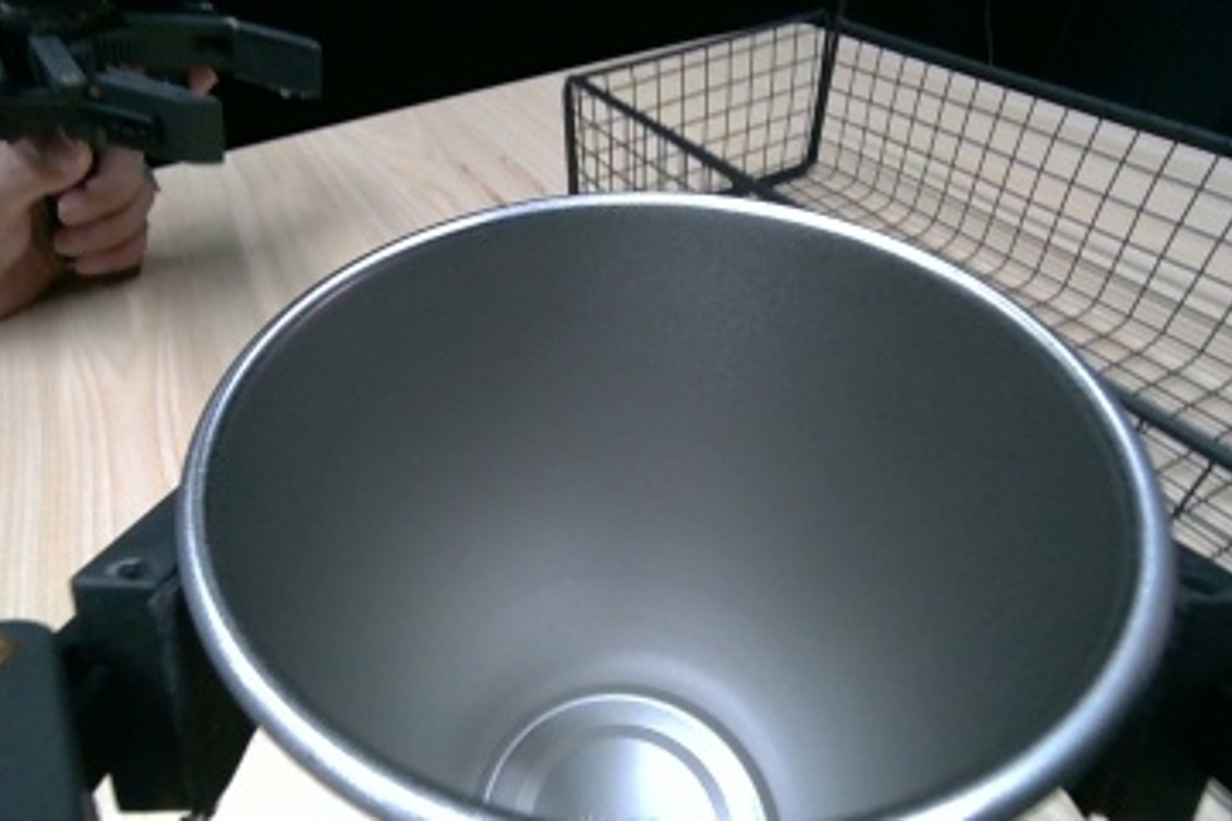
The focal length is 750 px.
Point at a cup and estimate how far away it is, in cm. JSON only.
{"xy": [675, 562], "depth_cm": 11.2}
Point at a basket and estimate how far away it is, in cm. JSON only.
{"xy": [1014, 224], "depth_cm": 34.3}
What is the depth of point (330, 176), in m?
0.439
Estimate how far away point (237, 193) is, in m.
0.429
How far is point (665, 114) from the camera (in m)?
0.470
